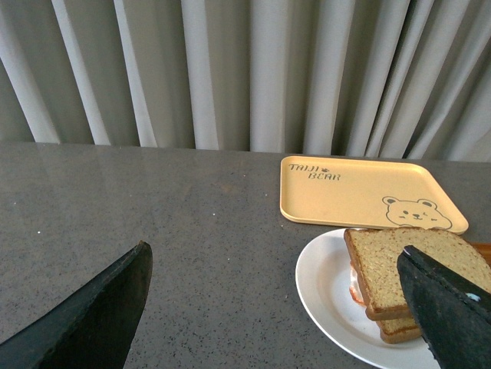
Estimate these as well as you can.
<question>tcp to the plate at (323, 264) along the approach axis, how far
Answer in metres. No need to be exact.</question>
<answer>0.22</answer>
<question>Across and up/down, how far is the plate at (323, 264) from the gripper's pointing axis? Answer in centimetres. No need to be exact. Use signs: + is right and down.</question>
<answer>(+9, +22)</answer>
